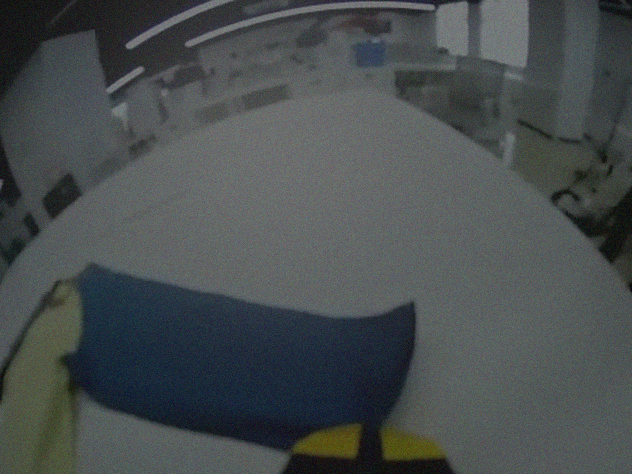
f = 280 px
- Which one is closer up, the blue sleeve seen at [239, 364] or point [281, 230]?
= blue sleeve seen at [239, 364]
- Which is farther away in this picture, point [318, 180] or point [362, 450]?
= point [318, 180]
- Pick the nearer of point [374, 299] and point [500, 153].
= point [374, 299]
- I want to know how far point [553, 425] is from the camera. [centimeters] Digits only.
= 7.6
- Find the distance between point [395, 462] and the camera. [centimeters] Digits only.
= 6.3
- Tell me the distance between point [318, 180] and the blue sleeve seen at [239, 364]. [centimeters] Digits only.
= 22.8
